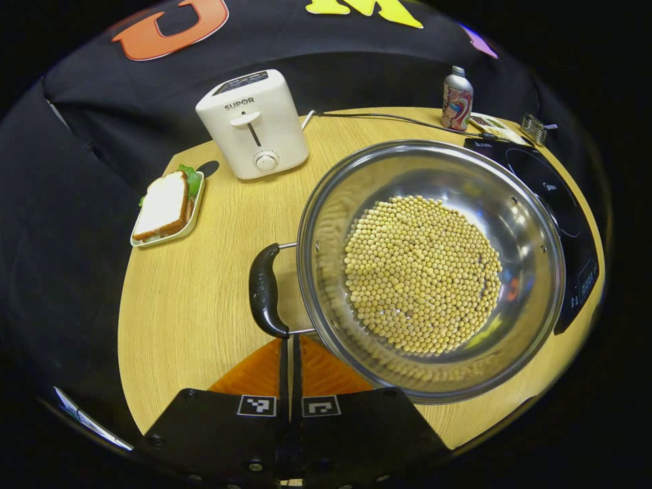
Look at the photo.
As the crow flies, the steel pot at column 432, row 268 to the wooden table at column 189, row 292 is 279mm.
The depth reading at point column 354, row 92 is 414mm.
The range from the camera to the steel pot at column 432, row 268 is 203mm.
